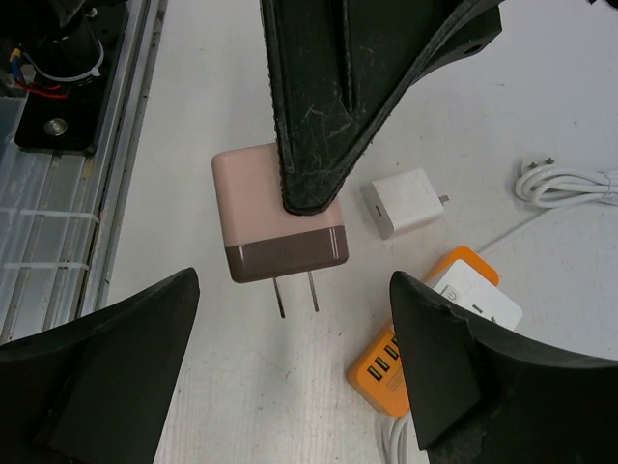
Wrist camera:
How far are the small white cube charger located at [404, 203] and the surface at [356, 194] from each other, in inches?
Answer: Estimated: 2.1in.
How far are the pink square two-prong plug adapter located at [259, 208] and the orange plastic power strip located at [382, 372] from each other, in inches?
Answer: Estimated: 8.6in.
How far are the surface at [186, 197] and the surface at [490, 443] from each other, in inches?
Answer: Estimated: 13.2in.
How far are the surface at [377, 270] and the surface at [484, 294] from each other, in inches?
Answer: Estimated: 4.4in.
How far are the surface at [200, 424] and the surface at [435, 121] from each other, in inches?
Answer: Estimated: 15.2in.
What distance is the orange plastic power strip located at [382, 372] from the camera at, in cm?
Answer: Its depth is about 29.7cm.
